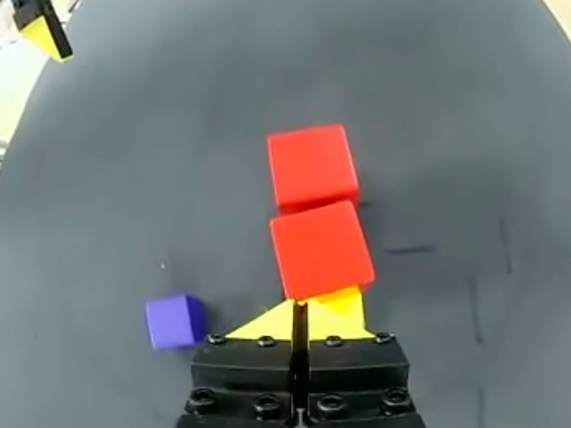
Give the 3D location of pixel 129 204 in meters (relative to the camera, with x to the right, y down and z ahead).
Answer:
(-0.128, -0.005, 0.265)

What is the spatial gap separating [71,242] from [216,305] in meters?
0.145

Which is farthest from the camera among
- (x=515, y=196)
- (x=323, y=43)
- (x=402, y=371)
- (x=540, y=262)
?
(x=323, y=43)

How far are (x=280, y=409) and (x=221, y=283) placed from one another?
0.173 meters

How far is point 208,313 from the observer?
229mm

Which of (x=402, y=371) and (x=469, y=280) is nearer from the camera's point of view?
(x=402, y=371)

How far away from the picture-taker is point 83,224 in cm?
26.5

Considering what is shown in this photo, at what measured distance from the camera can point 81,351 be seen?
22.8 cm

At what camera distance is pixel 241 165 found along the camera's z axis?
0.870 ft

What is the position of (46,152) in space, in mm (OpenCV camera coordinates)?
(-253, -57, 299)

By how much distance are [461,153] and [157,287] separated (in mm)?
253

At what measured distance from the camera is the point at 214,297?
233mm

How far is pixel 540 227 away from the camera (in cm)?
21.7

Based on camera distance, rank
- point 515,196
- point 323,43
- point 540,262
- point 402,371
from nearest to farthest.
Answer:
1. point 402,371
2. point 540,262
3. point 515,196
4. point 323,43

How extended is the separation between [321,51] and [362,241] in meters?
0.243

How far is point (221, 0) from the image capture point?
34.4cm

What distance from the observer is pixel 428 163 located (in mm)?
247

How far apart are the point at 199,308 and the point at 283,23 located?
27.8cm

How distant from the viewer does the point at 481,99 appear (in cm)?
26.1

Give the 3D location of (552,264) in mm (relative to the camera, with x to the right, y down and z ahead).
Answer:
(200, 44, 206)

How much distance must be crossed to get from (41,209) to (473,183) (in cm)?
38.0

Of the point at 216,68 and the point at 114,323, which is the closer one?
the point at 114,323

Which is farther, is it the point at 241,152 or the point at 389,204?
the point at 241,152
